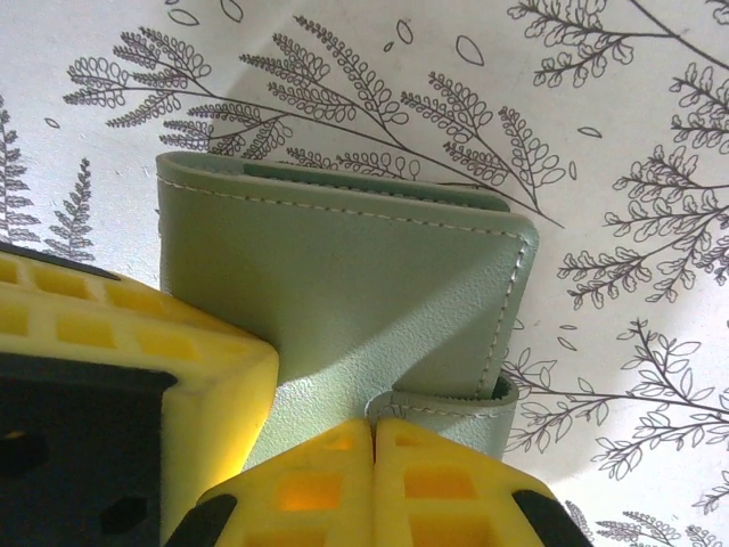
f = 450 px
Of the surface at (322,449) and the surface at (310,409), nearest the camera position is the surface at (322,449).
From the small closing strap at (450,405) to the surface at (598,138) it is 6.3 centimetres.
From the viewpoint of this photo, the small closing strap at (450,405) is 9.3 centimetres away.
The surface at (245,381) lies at roughly 7.5 centimetres from the camera.
Looking through the camera, the surface at (412,304) is about 8.8 centimetres away.
The estimated depth of the surface at (247,309) from the camera is 9.1 centimetres.
